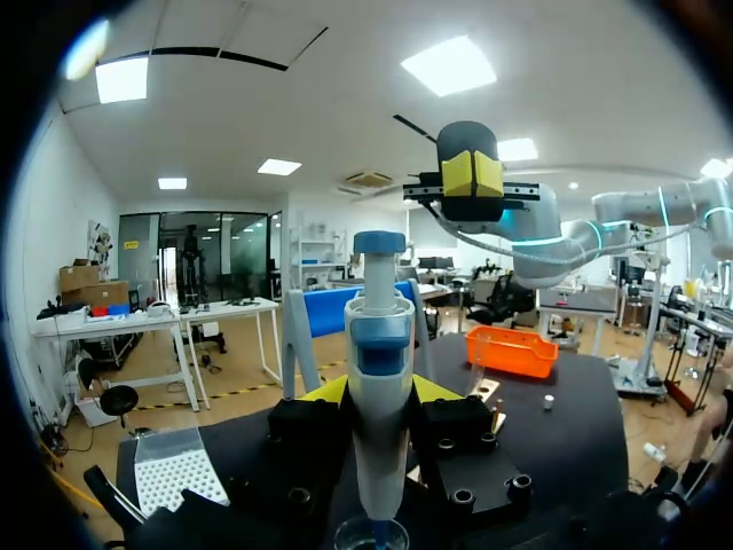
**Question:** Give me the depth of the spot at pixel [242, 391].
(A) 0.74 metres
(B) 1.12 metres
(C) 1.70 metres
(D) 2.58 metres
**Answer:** C

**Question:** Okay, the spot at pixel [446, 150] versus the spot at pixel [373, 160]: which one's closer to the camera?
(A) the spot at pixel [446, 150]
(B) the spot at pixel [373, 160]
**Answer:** A

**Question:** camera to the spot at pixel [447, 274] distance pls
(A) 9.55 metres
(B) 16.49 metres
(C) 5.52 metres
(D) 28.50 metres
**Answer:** C

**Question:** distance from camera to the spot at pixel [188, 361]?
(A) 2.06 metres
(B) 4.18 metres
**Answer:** A

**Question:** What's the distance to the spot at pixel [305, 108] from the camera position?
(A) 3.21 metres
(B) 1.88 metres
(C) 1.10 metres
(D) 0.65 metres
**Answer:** B

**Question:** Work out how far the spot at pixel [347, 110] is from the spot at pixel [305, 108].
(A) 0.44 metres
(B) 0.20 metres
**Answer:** A

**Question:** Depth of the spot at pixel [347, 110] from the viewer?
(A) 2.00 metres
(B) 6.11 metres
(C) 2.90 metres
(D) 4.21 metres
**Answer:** A

